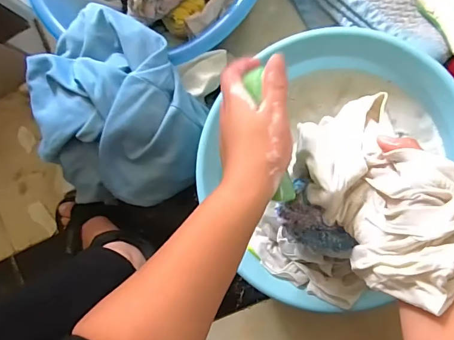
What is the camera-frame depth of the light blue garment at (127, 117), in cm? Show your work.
Edges: (106, 6), (107, 204)
Physical size across the line of sight ≈ 26.5 cm
Size in the image = √((107 − 106)² + (204 − 6)²) = 198 px
Focal length ≈ 390 px
Distance = focal length × physical size ÷ size in the image = 390 × 26.5 ÷ 198 = 52.2 cm
